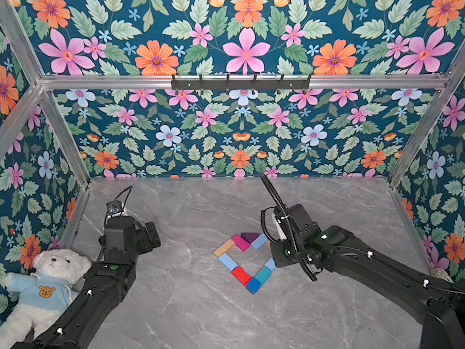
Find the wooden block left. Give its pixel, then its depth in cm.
(229, 244), 102.9 cm
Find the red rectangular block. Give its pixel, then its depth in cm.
(240, 274), 98.5 cm
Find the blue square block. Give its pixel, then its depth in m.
(253, 284), 0.948 m
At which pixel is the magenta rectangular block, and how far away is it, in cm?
(239, 241), 103.8 cm
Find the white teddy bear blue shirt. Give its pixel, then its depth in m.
(41, 293), 0.849 m
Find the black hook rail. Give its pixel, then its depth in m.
(179, 81), 0.932 m
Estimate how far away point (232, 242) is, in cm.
103.1
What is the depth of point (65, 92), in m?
0.991
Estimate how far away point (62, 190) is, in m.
1.129
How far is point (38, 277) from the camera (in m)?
0.876
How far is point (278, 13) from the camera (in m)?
0.820
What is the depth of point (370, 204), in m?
1.149
